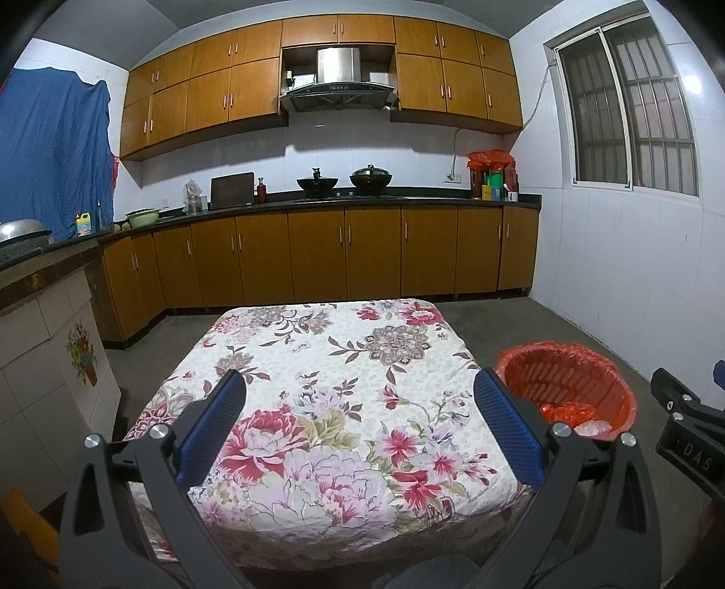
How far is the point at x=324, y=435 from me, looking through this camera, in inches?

It's roughly 12.2 in from the lens.

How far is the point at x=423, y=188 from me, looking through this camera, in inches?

It's roughly 88.4 in from the lens.

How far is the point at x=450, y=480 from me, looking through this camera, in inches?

It's roughly 9.2 in from the lens.

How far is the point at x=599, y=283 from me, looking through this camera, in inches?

It's roughly 49.7 in from the lens.

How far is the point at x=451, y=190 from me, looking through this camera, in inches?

It's roughly 88.8 in from the lens.

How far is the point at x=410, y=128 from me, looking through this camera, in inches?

It's roughly 81.9 in from the lens.

